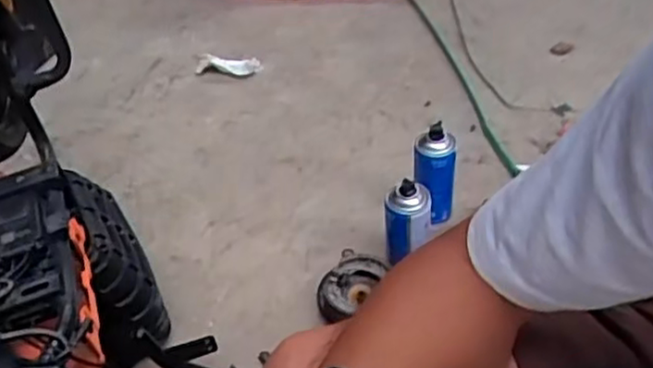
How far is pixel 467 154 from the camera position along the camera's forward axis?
49.65 inches

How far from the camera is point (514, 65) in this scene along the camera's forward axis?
1.447 m

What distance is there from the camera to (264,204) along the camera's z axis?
1229mm

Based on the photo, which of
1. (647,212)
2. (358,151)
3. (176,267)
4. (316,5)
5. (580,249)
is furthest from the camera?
(316,5)

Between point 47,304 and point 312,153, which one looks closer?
point 47,304

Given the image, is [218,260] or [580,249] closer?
[580,249]

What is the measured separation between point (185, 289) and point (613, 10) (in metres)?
1.122

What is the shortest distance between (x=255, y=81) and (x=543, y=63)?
2.012 ft

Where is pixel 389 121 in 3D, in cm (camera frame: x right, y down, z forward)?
(12.5, -12.3, 135.2)

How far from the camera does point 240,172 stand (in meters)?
1.284

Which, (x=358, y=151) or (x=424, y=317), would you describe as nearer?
(x=424, y=317)

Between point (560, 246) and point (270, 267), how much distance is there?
79.3 cm

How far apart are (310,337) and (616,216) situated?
0.212 metres

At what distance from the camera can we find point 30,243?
77.5 centimetres

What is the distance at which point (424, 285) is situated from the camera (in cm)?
40.6

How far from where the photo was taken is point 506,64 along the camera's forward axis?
145.8cm

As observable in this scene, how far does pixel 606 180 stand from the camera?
0.326 metres

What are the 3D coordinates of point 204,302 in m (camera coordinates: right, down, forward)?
(-0.188, 0.184, 1.058)

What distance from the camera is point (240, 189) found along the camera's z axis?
1.251 meters

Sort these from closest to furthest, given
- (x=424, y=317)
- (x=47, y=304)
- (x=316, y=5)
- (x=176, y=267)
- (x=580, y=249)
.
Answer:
(x=580, y=249)
(x=424, y=317)
(x=47, y=304)
(x=176, y=267)
(x=316, y=5)

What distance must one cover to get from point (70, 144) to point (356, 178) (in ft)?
1.893

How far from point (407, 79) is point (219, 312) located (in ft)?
2.256

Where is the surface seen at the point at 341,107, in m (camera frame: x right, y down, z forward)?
(0.031, -0.155, 1.385)
